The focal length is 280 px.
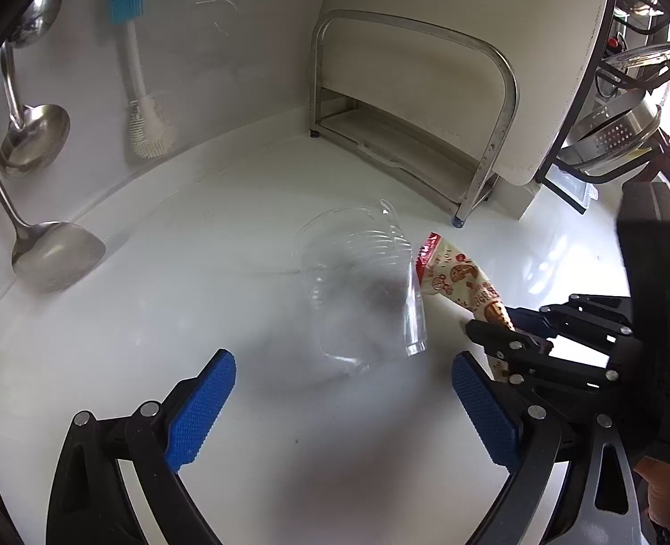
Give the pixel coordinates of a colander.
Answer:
(614,132)

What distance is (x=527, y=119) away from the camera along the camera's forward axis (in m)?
0.14

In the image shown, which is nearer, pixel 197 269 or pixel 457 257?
pixel 457 257

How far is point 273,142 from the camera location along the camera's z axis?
0.30 meters

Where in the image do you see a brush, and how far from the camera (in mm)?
(142, 87), 155 mm

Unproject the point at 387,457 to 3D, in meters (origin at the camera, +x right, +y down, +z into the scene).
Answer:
(0.031, 0.111, 0.137)

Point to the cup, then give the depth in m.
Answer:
(362, 290), 0.177 m

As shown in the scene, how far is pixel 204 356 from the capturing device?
166 millimetres

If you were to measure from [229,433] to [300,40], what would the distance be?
36.6cm

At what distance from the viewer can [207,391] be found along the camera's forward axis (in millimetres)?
84

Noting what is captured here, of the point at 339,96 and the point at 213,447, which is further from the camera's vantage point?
the point at 339,96

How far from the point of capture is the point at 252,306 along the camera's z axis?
7.46 inches

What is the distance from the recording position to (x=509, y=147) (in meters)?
0.17

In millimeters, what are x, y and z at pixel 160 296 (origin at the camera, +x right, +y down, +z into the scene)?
(-140, 19, 188)

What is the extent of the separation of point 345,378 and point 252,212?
166 mm

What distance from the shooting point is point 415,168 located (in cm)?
25.5

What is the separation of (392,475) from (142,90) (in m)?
0.35

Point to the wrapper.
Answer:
(457, 276)

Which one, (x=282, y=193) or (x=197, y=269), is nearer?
(x=197, y=269)

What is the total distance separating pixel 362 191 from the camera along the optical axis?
0.865 ft

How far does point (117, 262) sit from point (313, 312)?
0.653 ft

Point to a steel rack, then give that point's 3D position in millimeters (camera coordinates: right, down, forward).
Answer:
(410, 158), at (78, -120, 264)
